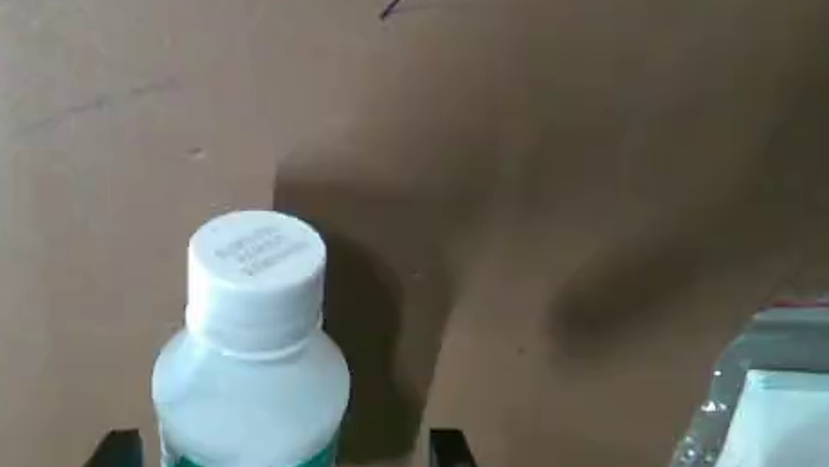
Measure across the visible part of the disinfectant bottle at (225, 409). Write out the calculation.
Real size: about 4.1 cm
Endpoints: (157, 409), (343, 409)
Apparent size = 343 - 157 = 186 px
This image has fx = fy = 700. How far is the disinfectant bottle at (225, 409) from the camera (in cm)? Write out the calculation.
Distance = focal length * real size / apparent size = 700 * 4.1 / 186 = 15.4 cm
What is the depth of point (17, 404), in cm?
21.0
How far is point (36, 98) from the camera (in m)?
0.156
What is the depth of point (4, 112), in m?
0.159
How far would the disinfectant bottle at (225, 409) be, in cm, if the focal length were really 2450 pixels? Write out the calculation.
Distance = focal length * real size / apparent size = 2450 * 4.1 / 186 = 54.0 cm
